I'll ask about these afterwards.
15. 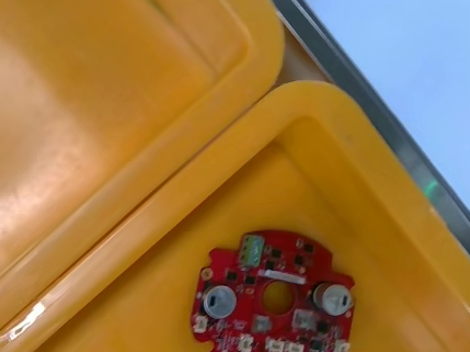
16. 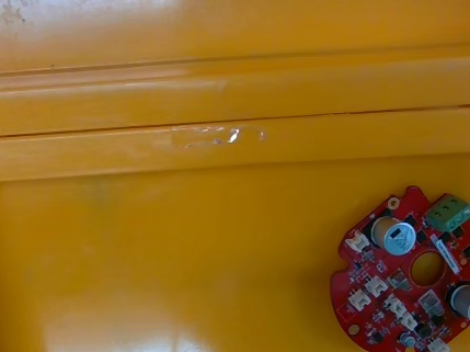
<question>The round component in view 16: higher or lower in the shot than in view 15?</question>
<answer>higher</answer>
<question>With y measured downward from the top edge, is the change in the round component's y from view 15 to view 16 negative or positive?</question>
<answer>negative</answer>
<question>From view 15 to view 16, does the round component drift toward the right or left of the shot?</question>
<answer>right</answer>
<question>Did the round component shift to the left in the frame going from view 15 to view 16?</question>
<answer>no</answer>
